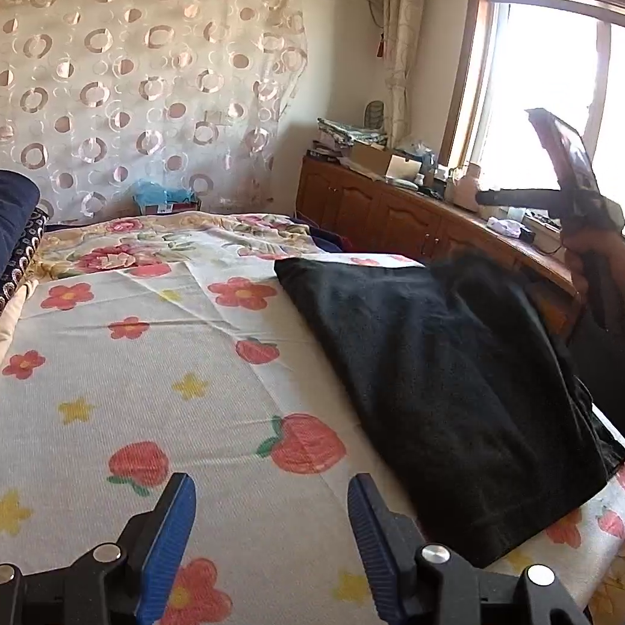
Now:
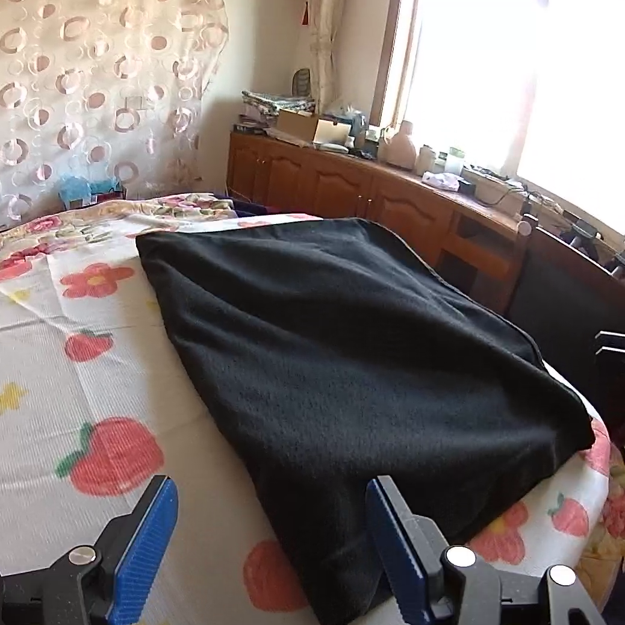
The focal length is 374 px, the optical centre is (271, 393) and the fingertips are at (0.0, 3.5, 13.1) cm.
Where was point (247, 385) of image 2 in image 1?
[393, 402]
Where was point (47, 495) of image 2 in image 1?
[252, 471]
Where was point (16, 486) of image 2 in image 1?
[218, 462]
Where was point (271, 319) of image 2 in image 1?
[407, 348]
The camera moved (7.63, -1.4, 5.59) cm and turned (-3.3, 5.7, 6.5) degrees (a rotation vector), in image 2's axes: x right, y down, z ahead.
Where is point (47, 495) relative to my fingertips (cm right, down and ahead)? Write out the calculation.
Match in image 1: (252, 471)
Lens distortion: too large to triangulate
Estimated depth: about 14.4 cm
Right of the camera: about -10.2 cm
Down from the camera: about 4.7 cm
From the fingertips = (right, down, depth) - fingertips = (-10.2, 4.7, 14.4) - (0.0, 3.5, 13.1) = (-10.2, 1.2, 1.3) cm
Is that point where the fingertips would close? no
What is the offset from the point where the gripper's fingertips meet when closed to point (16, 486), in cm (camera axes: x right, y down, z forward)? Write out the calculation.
Match in image 1: (218, 462)
Lens distortion: too large to triangulate
Estimated depth: about 14.4 cm
Right of the camera: about -12.2 cm
Down from the camera: about 4.4 cm
From the fingertips = (right, down, depth) - fingertips = (-12.2, 4.4, 14.4) - (0.0, 3.5, 13.1) = (-12.2, 0.9, 1.3) cm
Is that point where the fingertips would close? no
